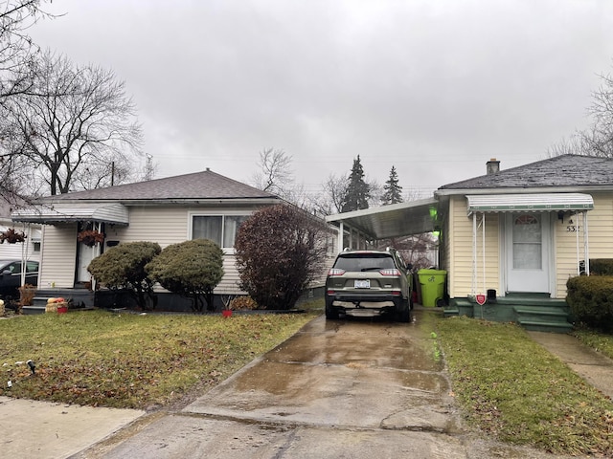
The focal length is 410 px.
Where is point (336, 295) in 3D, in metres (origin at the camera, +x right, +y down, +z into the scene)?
(0.64, 1.42, 8.80)

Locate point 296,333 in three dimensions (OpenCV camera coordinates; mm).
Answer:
(-197, 2039, 8086)

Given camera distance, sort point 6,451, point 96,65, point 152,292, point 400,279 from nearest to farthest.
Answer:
point 6,451, point 400,279, point 152,292, point 96,65

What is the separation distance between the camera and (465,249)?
10383 millimetres

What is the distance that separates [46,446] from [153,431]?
0.81m

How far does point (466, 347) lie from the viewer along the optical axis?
6680mm

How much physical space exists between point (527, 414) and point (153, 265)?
365 inches

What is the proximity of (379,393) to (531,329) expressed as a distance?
5.81 meters

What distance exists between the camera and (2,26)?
564 cm

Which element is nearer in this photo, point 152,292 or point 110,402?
point 110,402

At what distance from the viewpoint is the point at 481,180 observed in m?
10.8

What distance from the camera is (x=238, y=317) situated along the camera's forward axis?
9859 mm

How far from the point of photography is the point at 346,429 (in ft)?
11.8

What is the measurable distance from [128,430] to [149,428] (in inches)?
6.9

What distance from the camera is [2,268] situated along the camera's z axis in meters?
14.8

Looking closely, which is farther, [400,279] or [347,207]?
[347,207]

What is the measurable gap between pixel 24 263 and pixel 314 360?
11904 mm

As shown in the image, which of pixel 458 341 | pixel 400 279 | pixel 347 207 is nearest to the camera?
pixel 458 341

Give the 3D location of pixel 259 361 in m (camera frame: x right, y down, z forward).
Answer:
(-0.69, 1.92, 5.96)

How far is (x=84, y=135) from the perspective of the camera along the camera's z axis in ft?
90.8

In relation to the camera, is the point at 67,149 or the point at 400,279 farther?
the point at 67,149

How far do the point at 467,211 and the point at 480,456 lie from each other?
776cm

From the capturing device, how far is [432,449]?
3.20 metres
